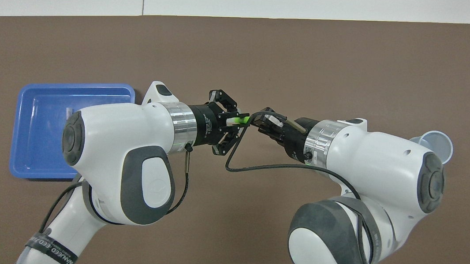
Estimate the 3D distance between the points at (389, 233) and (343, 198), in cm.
7.2
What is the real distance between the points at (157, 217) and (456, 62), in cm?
94.5
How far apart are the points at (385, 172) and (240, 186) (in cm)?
55.4
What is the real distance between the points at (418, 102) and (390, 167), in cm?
63.2
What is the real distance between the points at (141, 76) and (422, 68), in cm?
84.7
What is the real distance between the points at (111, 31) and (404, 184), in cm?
93.8
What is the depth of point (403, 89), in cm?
90.1
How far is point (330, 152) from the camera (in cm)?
42.2
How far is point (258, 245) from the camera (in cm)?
83.5
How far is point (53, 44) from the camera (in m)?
0.926
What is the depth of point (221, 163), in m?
0.863
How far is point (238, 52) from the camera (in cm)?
92.5
